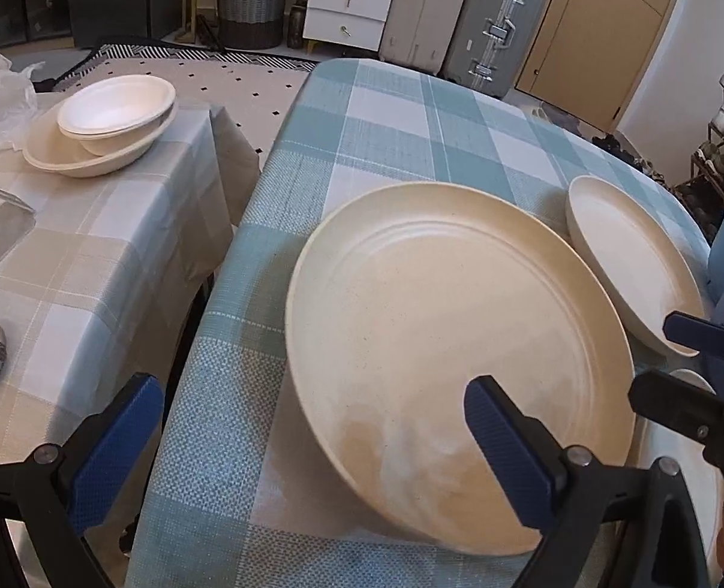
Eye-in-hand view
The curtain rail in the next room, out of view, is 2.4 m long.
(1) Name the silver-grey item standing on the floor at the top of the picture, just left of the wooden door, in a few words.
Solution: a hard metal case
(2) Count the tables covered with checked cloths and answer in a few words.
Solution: two tables
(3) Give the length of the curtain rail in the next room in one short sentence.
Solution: The curtain rail is 2.4 m long.
(4) does the camera sit more than 30 centimeters from the surface at (174, 541)
Answer yes or no.
Solution: no
(5) Is the big cream plate at (449, 349) in front of the surface at (568, 469), as seen from the camera? Answer yes or no.
Solution: no
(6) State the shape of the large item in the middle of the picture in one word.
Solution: round
(7) Tell me the distance from the viewpoint to the surface at (399, 160). Report lengths in centimetres.
Solution: about 32.8 centimeters
(8) Depth to the stacked bowls at (106, 129), please. Report lengths in centimetres.
Solution: about 31.2 centimeters
